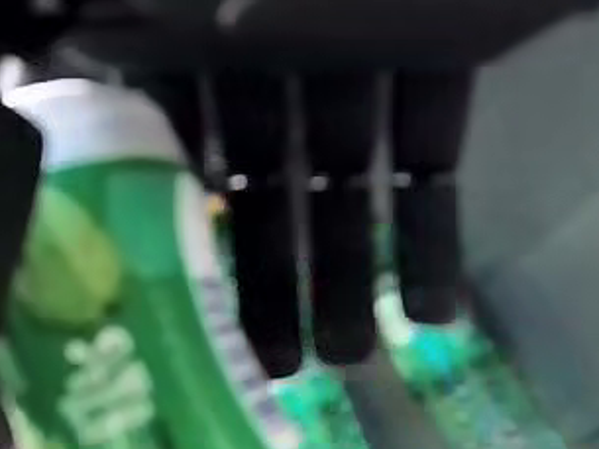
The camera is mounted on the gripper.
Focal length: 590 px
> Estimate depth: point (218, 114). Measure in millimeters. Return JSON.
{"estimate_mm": 115}
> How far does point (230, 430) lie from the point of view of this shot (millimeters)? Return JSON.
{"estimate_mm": 102}
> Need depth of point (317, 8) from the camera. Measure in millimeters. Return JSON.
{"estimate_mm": 62}
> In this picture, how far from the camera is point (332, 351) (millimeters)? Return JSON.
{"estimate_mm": 135}
